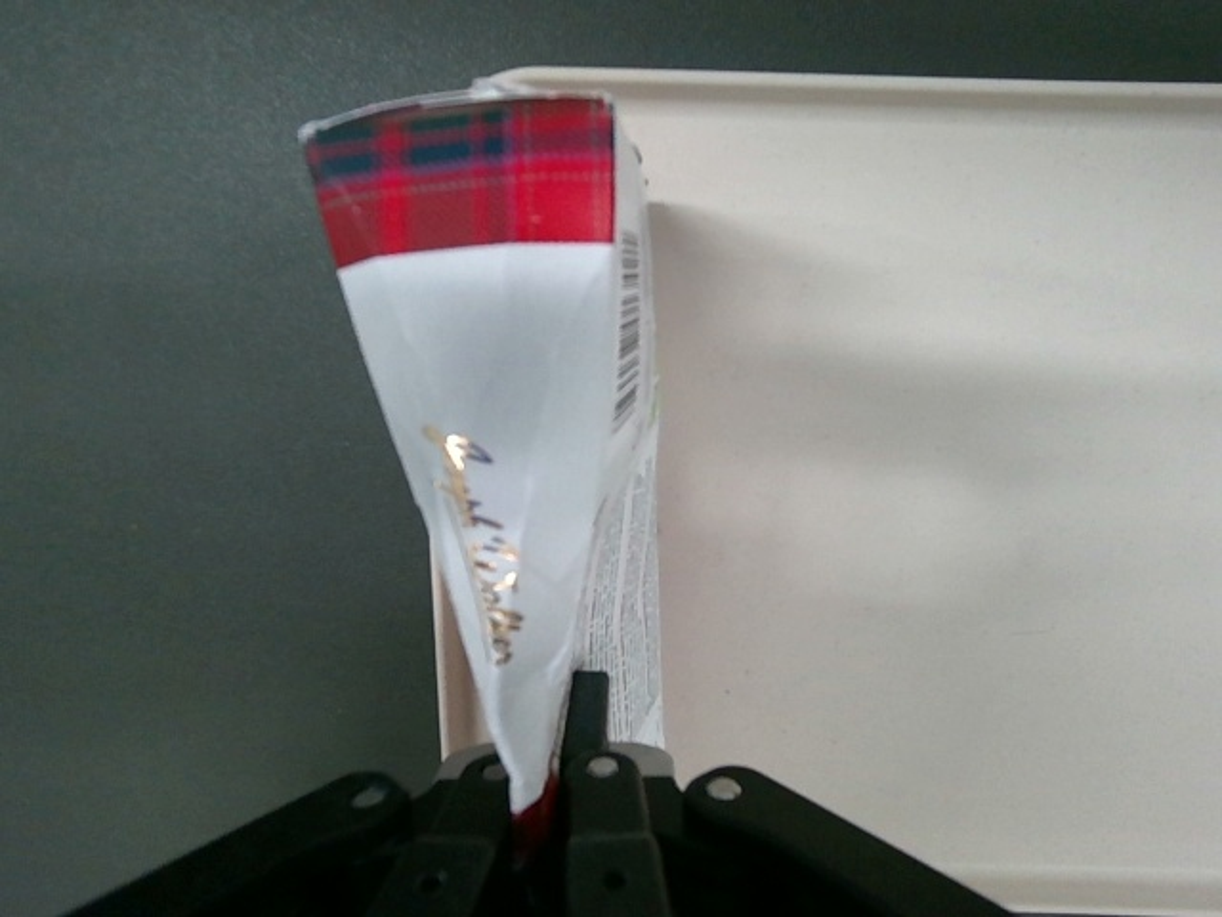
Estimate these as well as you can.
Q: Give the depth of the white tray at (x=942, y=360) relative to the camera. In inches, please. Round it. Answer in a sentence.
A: It's about 9 inches away.
